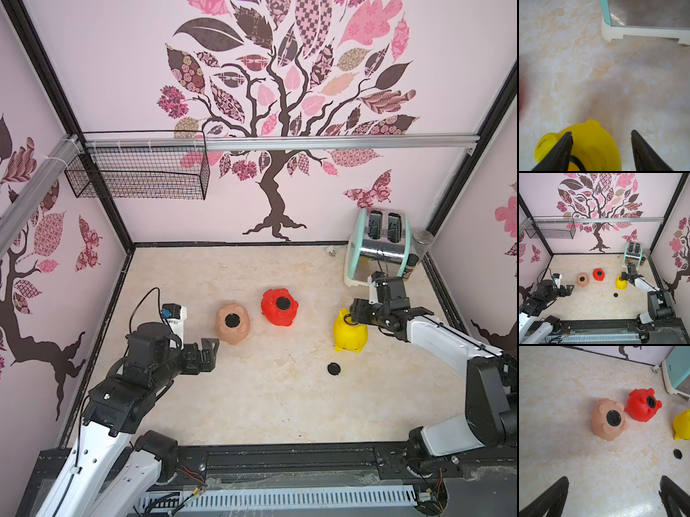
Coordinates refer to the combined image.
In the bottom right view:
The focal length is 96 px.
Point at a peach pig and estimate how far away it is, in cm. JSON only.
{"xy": [608, 420], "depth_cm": 25.8}
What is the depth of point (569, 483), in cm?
26.0
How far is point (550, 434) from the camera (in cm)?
28.9
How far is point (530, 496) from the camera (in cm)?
22.8
